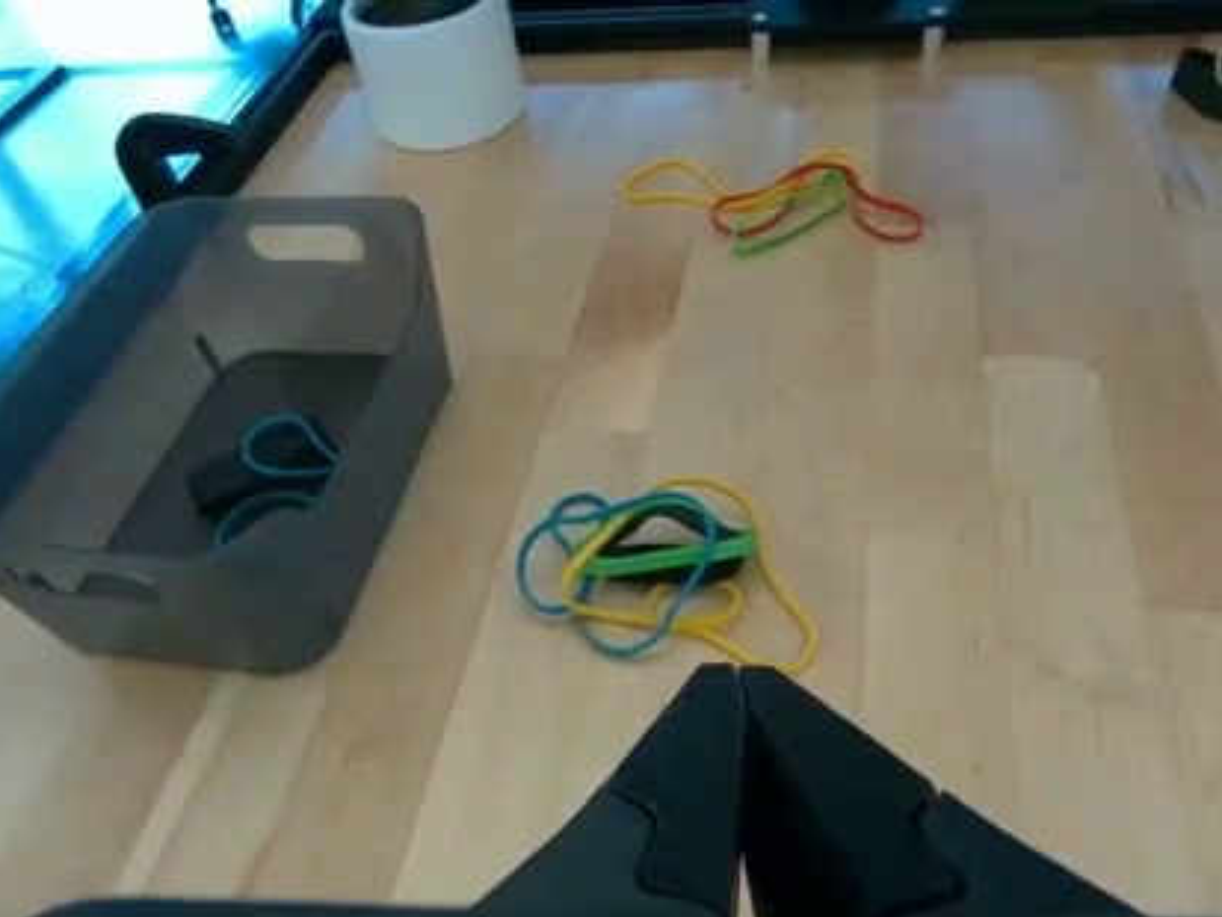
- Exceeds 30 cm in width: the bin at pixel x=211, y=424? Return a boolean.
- false
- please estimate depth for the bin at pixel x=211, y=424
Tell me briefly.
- Close to 44.6 cm.
